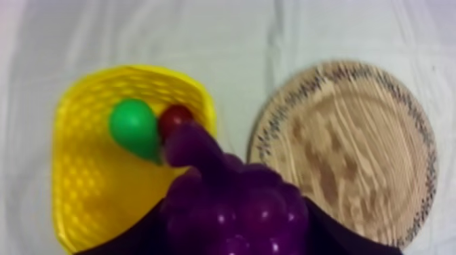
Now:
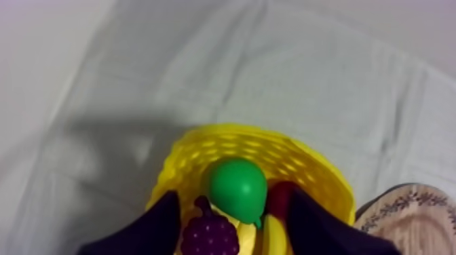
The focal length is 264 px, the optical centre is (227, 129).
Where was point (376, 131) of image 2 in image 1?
[258, 30]
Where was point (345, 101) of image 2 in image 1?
[216, 16]
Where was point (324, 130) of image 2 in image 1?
[201, 48]
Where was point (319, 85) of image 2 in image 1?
[187, 12]
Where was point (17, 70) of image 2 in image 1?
out of view
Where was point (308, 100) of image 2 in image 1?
[179, 29]
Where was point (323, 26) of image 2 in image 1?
out of view
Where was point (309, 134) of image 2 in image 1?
[187, 57]
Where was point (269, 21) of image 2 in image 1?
out of view
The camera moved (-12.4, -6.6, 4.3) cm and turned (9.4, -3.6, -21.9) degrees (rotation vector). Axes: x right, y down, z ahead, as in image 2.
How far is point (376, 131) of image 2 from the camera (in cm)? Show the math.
Same point in image 1: (258, 30)
Lens distortion: too large to triangulate
Depth by eye ≈ 38.7 cm
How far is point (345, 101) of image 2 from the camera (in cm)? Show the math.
Same point in image 1: (216, 16)
Lens distortion: too large to triangulate
Depth by eye ≈ 39.7 cm
